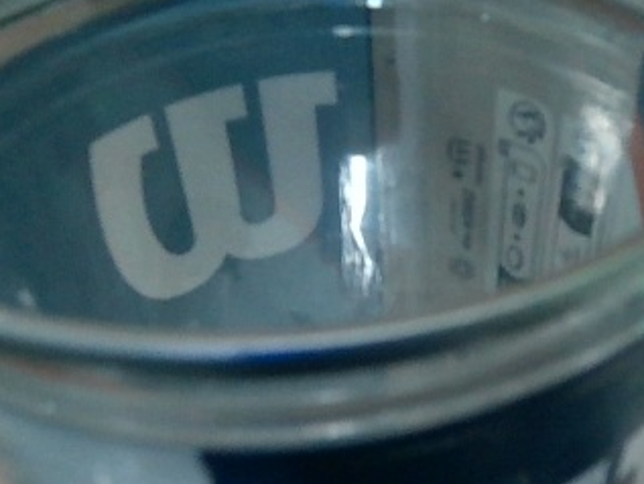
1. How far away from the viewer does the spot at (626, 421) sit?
Roughly 0.118 metres.
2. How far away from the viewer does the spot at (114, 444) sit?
Roughly 0.095 metres.
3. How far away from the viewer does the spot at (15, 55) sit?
Roughly 0.109 metres.
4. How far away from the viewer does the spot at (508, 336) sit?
Roughly 0.098 metres.
